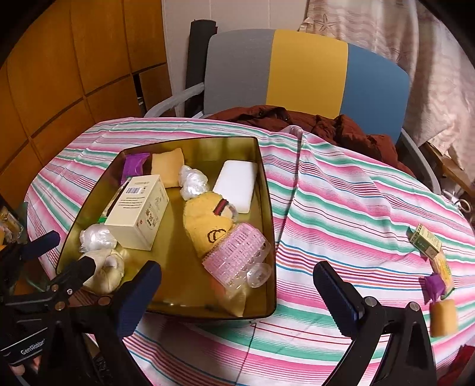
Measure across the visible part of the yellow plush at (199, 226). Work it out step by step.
Physical size ~ 4.0 cm
Opposite edges: (186, 234), (221, 215)
Apparent size = sqrt((221 - 186)**2 + (234 - 215)**2) = 40 px
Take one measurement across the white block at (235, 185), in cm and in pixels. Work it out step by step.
Physical size ~ 5.3 cm
Opposite edges: (216, 181), (254, 189)
Apparent size = sqrt((254 - 216)**2 + (189 - 181)**2) = 39 px
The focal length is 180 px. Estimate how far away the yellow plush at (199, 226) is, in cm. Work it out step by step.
Depth = focal length * physical size / apparent size = 180 * 4.0 / 40 = 18.0 cm
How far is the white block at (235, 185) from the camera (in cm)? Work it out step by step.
Depth = focal length * physical size / apparent size = 180 * 5.3 / 39 = 24.5 cm
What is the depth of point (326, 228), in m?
0.222
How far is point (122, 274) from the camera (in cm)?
16.3
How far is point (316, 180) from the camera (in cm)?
27.5
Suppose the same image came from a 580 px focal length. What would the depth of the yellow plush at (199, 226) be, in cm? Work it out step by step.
Depth = focal length * physical size / apparent size = 580 * 4.0 / 40 = 58.0 cm
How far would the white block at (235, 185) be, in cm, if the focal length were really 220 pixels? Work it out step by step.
Depth = focal length * physical size / apparent size = 220 * 5.3 / 39 = 29.9 cm
